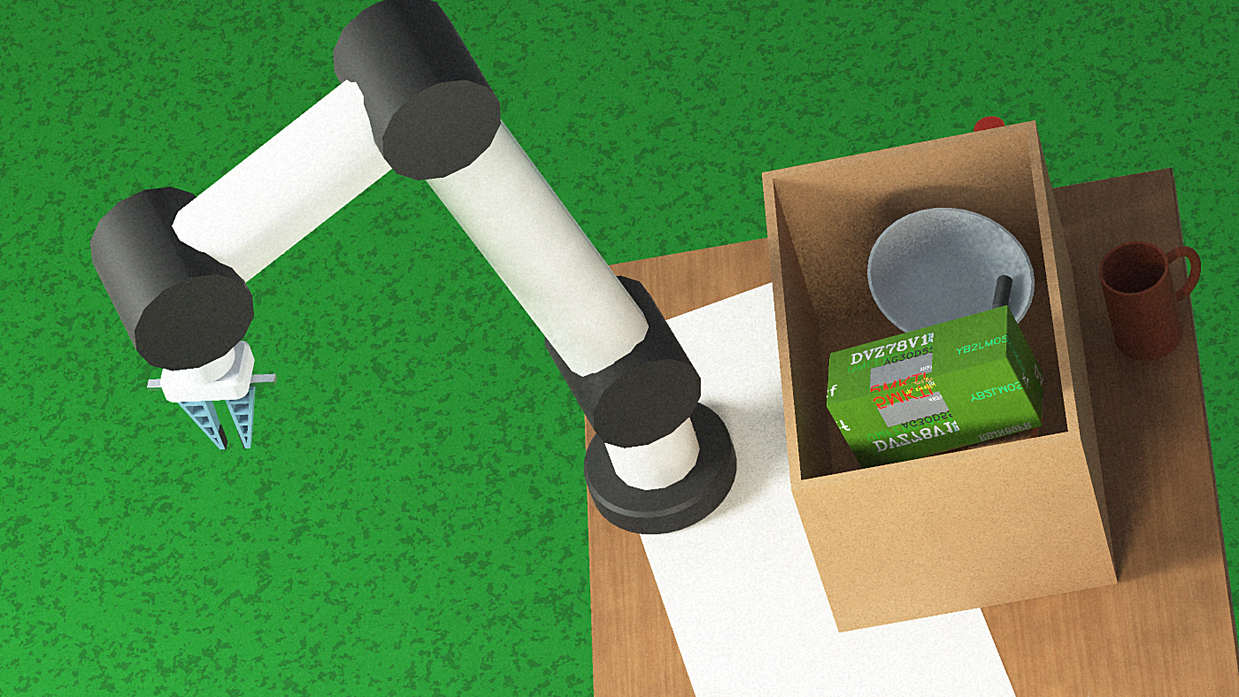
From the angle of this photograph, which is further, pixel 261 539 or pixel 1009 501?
pixel 261 539

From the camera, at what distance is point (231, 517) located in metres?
6.02

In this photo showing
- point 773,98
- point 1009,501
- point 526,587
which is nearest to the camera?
point 1009,501

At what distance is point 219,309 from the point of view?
13.853 ft

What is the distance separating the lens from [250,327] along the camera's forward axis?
20.377ft

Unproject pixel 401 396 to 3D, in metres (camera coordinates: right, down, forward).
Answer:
(-0.270, 0.060, 6.082)

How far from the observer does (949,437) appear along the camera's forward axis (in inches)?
173.27

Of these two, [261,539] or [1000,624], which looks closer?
[1000,624]

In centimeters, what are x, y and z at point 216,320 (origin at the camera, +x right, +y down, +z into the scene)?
(-34.6, -2.4, 423.0)

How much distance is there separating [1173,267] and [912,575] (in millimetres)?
457

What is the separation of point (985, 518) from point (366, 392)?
180.9cm

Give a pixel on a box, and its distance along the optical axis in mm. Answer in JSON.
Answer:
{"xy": [935, 388], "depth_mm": 4361}

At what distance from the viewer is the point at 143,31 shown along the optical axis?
658.8cm

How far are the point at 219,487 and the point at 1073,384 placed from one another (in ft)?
6.27

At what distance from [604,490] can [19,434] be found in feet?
5.58

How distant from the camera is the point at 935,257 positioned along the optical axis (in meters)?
4.58

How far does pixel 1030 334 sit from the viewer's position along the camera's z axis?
15.406ft

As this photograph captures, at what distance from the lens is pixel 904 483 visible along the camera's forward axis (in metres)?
4.37
